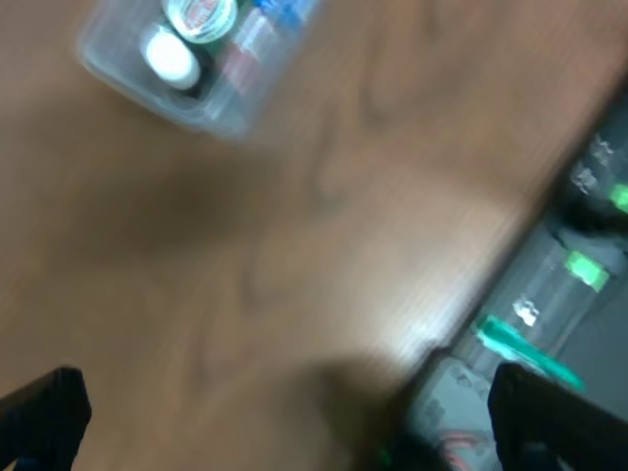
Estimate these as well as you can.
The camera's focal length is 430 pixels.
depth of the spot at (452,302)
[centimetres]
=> 39 centimetres, roughly.
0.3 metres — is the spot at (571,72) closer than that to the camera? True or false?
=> false
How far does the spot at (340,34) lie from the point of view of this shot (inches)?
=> Its depth is about 16 inches.
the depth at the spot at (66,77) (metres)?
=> It's roughly 0.42 metres from the lens.
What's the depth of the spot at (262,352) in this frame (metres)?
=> It's roughly 0.40 metres from the lens.
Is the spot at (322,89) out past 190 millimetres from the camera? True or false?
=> true
